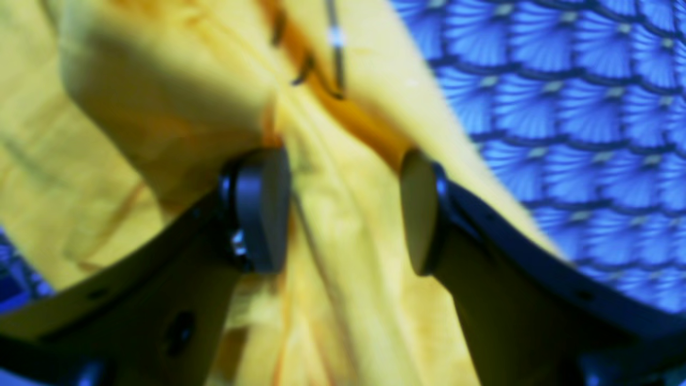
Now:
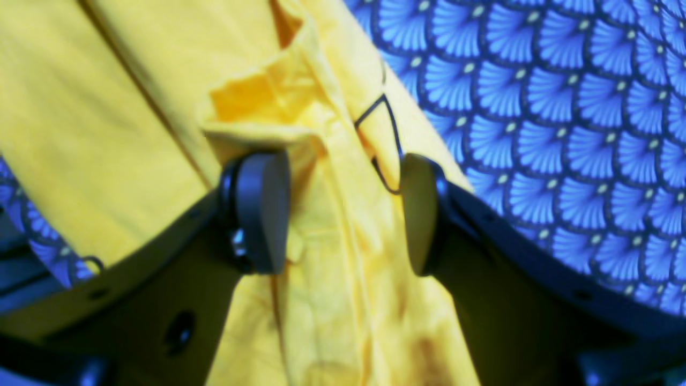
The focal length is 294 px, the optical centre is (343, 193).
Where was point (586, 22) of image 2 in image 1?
out of view
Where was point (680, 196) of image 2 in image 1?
out of view
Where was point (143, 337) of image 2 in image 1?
on the gripper
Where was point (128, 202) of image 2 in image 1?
[10, 123]
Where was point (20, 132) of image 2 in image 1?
out of view
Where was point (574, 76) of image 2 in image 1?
out of view
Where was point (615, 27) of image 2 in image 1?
out of view
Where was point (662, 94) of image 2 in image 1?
out of view
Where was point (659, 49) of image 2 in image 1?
out of view
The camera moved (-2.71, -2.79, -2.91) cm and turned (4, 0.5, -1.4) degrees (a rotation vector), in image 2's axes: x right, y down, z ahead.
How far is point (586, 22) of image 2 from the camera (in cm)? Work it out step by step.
Same point in image 1: out of view, so can't triangulate
Estimated depth ~ 15.3 cm
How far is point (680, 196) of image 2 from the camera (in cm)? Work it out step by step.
Same point in image 1: out of view, so can't triangulate
Estimated depth ~ 16.3 cm
